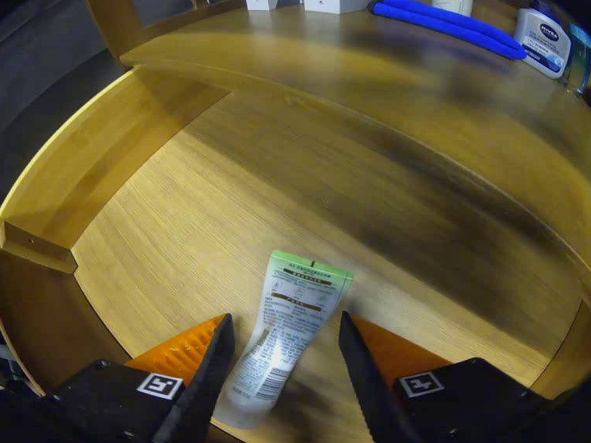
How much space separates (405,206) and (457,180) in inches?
4.71

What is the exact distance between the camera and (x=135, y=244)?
0.189 metres

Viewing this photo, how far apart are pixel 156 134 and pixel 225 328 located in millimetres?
214

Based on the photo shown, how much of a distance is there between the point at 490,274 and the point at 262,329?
17.3 cm

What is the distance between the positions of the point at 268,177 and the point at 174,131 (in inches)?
5.00

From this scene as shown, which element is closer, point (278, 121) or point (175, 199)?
point (175, 199)

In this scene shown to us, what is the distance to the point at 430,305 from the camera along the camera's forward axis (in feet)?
0.490

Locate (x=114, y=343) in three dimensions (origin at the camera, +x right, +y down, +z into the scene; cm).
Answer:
(-14.9, 11.7, 14.7)

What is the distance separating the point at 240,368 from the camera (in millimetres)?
132

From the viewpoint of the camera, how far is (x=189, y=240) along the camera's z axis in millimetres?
187

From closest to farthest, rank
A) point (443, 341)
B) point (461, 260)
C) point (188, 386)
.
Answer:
point (188, 386), point (443, 341), point (461, 260)

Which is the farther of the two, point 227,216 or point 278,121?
point 278,121

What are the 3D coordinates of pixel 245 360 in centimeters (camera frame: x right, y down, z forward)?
(-3.1, 10.0, 13.6)

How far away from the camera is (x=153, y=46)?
14.0 centimetres

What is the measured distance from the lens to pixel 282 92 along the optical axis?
87mm

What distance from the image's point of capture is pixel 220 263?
0.177 meters

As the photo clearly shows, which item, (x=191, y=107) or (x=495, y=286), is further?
(x=191, y=107)

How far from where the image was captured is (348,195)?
190 millimetres

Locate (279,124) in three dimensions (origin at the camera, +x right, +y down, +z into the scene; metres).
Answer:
(-0.015, -0.107, 0.228)

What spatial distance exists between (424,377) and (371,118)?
0.340 ft

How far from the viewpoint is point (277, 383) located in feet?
0.414

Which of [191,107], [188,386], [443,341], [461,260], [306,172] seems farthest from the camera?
[191,107]

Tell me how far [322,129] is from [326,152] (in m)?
0.032
